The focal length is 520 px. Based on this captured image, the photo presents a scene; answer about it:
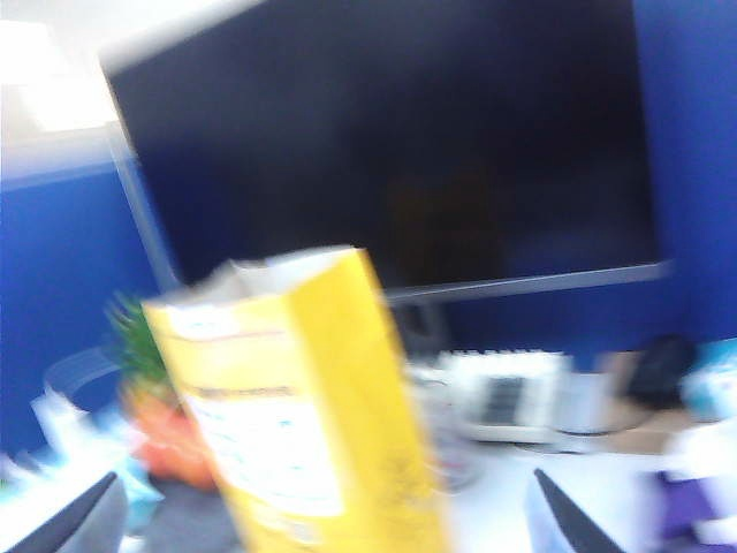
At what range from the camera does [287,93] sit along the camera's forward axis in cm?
57.7

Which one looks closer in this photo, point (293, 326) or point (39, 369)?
point (293, 326)

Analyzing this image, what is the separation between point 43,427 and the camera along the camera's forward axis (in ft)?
2.585

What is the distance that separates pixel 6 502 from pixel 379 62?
2.136 ft

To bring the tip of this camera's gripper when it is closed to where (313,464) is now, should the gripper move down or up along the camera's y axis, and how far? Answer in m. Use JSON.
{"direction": "down", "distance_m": 0.096}

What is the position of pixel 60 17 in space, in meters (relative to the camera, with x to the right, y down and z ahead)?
(-0.525, -0.429, 0.874)

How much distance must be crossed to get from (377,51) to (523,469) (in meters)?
0.449

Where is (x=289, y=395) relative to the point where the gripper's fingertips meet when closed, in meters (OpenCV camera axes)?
(-0.049, 0.045, 0.260)

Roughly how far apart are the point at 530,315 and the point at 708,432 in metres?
0.304

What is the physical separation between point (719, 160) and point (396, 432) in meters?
0.448

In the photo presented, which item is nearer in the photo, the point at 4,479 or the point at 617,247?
the point at 617,247

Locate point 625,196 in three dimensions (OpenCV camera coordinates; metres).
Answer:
(0.228, -0.071, 0.479)

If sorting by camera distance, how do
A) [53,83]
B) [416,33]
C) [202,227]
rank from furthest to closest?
[53,83]
[202,227]
[416,33]

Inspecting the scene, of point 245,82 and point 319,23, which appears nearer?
point 319,23

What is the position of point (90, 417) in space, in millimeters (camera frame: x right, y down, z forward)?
(-455, 228, 841)

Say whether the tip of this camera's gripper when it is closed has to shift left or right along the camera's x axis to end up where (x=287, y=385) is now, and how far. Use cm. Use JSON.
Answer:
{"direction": "left", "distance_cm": 5.0}

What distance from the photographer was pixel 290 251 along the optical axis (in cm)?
65.8

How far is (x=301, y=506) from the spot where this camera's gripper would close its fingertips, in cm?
32.8

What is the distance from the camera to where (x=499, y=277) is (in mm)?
557

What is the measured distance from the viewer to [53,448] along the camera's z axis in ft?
2.605

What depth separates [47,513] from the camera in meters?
0.571

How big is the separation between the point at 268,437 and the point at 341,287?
4.76 inches

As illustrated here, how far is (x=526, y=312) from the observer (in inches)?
27.84

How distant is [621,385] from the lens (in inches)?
22.41

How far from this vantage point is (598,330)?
2.216 ft

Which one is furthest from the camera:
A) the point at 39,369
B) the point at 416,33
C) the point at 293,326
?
the point at 39,369

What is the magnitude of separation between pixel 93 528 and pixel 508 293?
0.516 meters
